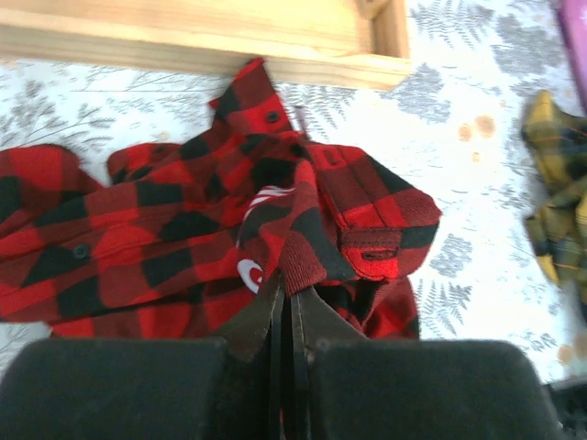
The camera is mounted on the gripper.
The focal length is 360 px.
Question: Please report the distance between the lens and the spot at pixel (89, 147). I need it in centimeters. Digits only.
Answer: 34.6

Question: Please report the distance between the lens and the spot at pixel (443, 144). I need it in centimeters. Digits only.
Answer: 48.1

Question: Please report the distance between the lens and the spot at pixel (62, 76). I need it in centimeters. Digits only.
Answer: 34.5

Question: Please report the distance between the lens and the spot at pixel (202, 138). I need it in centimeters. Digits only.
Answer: 35.1

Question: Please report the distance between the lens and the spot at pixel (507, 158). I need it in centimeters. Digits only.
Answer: 51.6

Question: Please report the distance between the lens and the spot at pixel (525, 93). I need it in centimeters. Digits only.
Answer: 54.2

